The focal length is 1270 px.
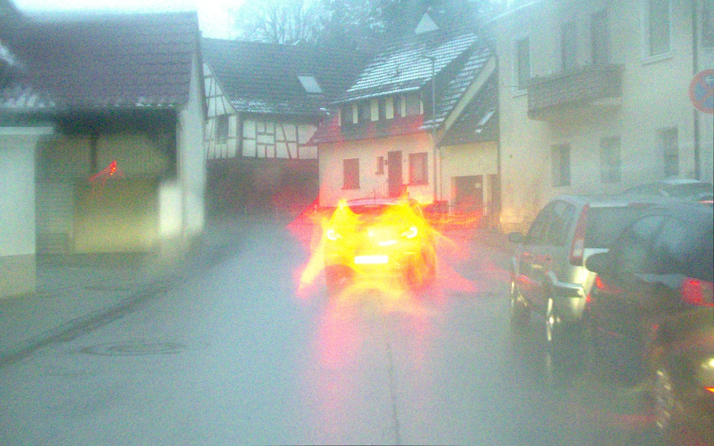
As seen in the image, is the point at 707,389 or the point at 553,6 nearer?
the point at 707,389

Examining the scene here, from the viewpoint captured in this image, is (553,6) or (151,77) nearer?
(151,77)

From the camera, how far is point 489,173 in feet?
168

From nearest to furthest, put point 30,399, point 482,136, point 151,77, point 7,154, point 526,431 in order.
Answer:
point 526,431 → point 30,399 → point 7,154 → point 151,77 → point 482,136

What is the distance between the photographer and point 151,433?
8.20 metres

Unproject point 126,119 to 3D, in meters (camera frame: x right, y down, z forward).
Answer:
(-5.14, -2.20, 28.64)

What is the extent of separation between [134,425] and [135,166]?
892 inches

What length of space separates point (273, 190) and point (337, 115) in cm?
535

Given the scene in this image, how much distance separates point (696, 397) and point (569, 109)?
91.8ft

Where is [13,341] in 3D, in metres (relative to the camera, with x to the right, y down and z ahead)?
(-3.59, 1.28, 13.40)

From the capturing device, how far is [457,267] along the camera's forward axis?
19700 mm

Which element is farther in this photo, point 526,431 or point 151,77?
point 151,77

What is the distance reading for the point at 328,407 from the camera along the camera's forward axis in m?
9.21

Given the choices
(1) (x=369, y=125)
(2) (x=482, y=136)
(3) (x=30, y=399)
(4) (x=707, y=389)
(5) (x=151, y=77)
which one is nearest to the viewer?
(4) (x=707, y=389)

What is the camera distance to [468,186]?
52.9 meters

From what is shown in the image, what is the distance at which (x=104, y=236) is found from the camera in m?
32.5

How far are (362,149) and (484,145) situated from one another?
982 centimetres

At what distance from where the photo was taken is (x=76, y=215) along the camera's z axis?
30727 mm

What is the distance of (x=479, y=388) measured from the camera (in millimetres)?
10100

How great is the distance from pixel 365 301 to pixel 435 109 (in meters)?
35.5

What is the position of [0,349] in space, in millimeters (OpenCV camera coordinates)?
(-3605, 1328, 12954)

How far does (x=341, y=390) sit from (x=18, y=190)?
9.10 meters

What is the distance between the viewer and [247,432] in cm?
830
